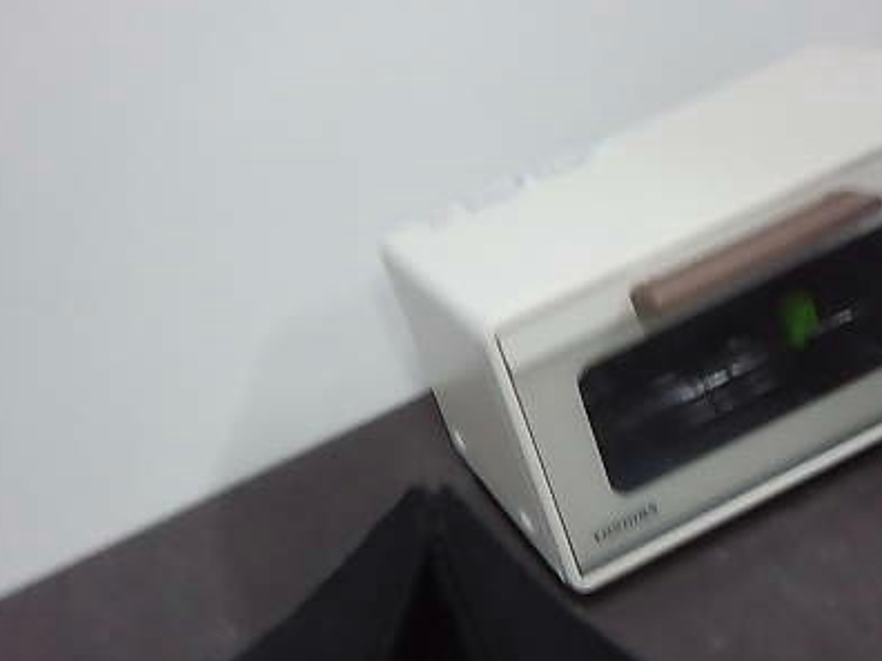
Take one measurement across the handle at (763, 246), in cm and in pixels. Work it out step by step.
Physical size ≈ 13.5 cm
Endpoints: (634, 308), (870, 196)
Size in pixels = √((870 − 634)² + (308 − 196)²) = 261 px
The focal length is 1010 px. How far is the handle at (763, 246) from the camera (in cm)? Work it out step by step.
Distance = focal length × physical size / size in pixels = 1010 × 13.5 / 261 = 52.2 cm
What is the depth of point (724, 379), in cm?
56.8
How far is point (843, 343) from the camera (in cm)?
58.7
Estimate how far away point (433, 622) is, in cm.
11.2
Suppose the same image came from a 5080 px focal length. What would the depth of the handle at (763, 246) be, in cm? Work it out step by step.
Distance = focal length × physical size / size in pixels = 5080 × 13.5 / 261 = 262.8 cm
